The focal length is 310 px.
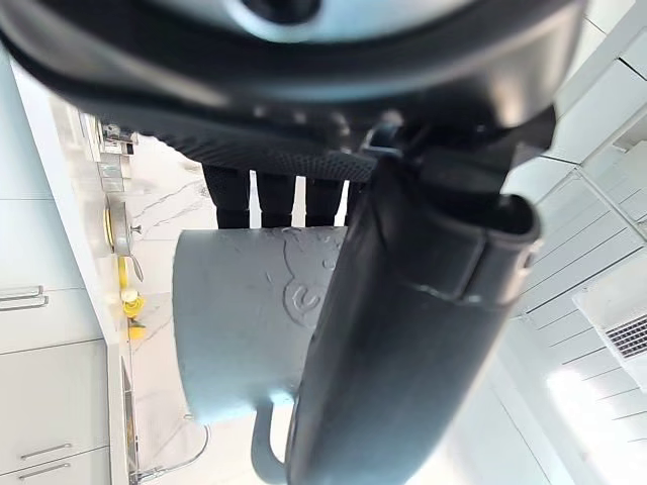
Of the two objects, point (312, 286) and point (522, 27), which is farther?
point (312, 286)

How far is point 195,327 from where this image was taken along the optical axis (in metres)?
0.09

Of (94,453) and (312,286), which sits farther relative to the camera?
(94,453)

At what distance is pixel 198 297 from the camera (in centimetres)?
9.4

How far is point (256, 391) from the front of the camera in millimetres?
89

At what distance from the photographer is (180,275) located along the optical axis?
0.314 ft

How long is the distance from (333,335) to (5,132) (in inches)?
35.67

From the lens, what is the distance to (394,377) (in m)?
0.06

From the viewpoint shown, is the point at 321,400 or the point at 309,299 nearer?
the point at 321,400

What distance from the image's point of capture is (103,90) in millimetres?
48

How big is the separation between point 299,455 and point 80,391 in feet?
5.07

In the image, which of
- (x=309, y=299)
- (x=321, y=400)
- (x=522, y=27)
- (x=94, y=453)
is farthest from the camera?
(x=94, y=453)

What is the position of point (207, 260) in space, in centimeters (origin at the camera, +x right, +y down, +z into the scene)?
(-4.2, 0.2, 10.0)

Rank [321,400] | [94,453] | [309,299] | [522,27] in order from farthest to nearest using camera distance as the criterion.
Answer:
[94,453] → [309,299] → [321,400] → [522,27]

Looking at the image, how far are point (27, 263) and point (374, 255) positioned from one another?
4.106ft

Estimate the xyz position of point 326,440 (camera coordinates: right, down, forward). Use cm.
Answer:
(-0.2, 3.9, 6.5)

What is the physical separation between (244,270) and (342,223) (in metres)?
0.05

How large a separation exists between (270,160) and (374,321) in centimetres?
4.7

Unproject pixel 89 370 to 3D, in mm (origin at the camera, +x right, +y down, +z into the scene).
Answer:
(-987, 463, 1222)

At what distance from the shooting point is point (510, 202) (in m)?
0.05

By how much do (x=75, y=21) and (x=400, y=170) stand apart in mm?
50

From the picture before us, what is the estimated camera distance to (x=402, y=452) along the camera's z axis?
0.06 metres

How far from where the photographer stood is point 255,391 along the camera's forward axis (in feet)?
0.29
